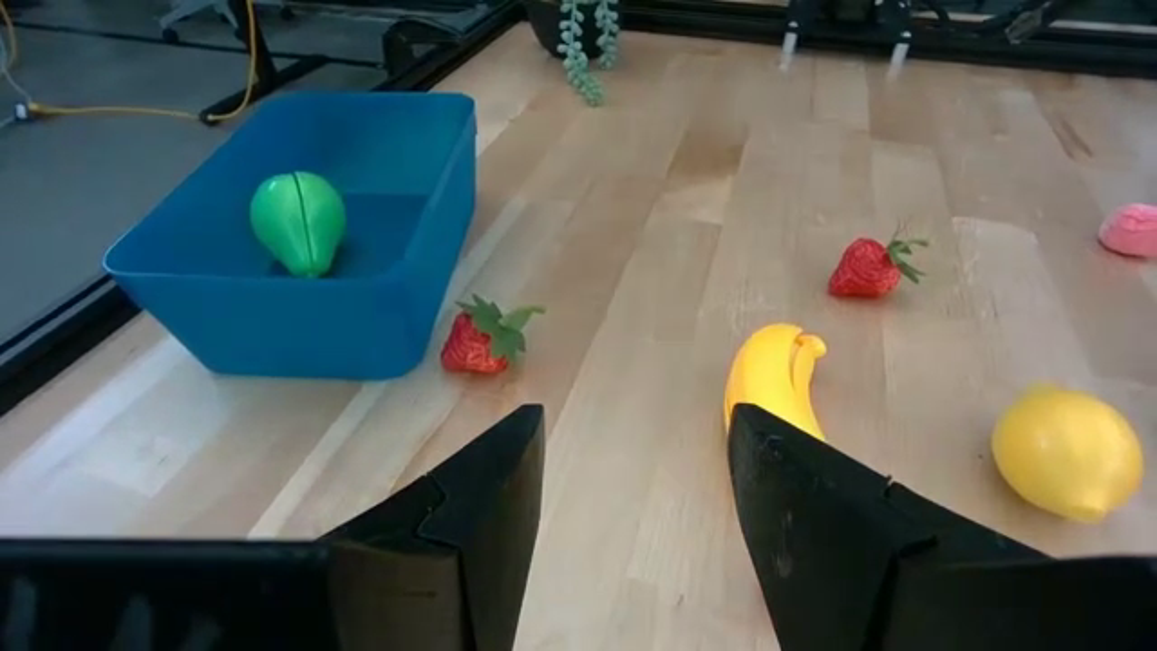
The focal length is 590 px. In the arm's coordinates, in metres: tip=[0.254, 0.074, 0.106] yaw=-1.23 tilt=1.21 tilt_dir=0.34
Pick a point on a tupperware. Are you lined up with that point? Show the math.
Tupperware: pixel (344, 290)
Spot straight below the gripper: below the picture
Error right in the picture ~ -0.104 m
Error up in the picture ~ 0.112 m
Picture right, in the arm's axes = (cos(yaw), sin(yaw)) = (cos(-1.23), sin(-1.23)) = (0.334, -0.942)
Picture up, in the arm's axes = (-sin(yaw), cos(yaw)) = (0.942, 0.334)
Move = error right * picture right + error up * picture up = -0.104 * (0.334, -0.942) + 0.112 * (0.942, 0.334) = (0.071, 0.135) m
New position = tip + move = (0.254, 0.074) + (0.071, 0.135) = (0.325, 0.209) m
Length of the move = sqrt(0.071**2 + 0.135**2) = 0.153 m
Lined up (within 0.02 m)? 0.153 >= 0.02, so no
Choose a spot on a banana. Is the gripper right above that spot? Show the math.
Banana: pixel (772, 371)
Spot straight below the gripper: below the picture
Error right in the picture ~ 0.066 m
Error up in the picture ~ 0.099 m
Picture right, in the arm's axes = (cos(yaw), sin(yaw)) = (cos(-1.23), sin(-1.23)) = (0.334, -0.942)
Picture up, in the arm's axes = (-sin(yaw), cos(yaw)) = (0.942, 0.334)
Move = error right * picture right + error up * picture up = 0.066 * (0.334, -0.942) + 0.099 * (0.942, 0.334) = (0.115, -0.029) m
New position = tip + move = (0.254, 0.074) + (0.115, -0.029) = (0.369, 0.045) m
Length of the move = sqrt(0.115**2 + (-0.029)**2) = 0.119 m
Lined up (within 0.02 m)? 0.119 >= 0.02, so no
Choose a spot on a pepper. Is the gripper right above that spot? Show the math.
Pepper: pixel (299, 219)
Spot straight below the gripper: below the picture
Error right in the picture ~ -0.162 m
Error up in the picture ~ 0.202 m
Picture right, in the arm's axes = (cos(yaw), sin(yaw)) = (cos(-1.23), sin(-1.23)) = (0.334, -0.942)
Picture up, in the arm's axes = (-sin(yaw), cos(yaw)) = (0.942, 0.334)
Move = error right * picture right + error up * picture up = -0.162 * (0.334, -0.942) + 0.202 * (0.942, 0.334) = (0.136, 0.220) m
New position = tip + move = (0.254, 0.074) + (0.136, 0.220) = (0.390, 0.294) m
Length of the move = sqrt(0.136**2 + 0.220**2) = 0.259 m
Lined up (within 0.02 m)? 0.259 >= 0.02, so no
